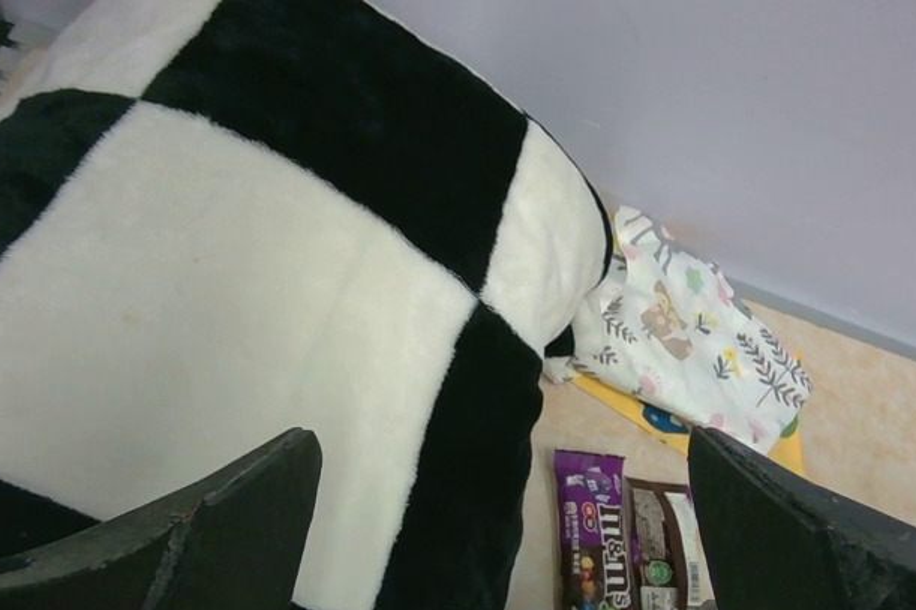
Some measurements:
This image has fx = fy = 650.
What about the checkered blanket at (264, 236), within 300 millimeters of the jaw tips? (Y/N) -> Y.
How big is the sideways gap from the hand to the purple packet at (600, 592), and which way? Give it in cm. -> Right: 6.8 centimeters.
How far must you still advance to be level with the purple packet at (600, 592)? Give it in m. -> 0.084 meters.
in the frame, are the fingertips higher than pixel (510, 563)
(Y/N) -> Y.
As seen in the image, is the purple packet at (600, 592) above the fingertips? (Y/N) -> N.
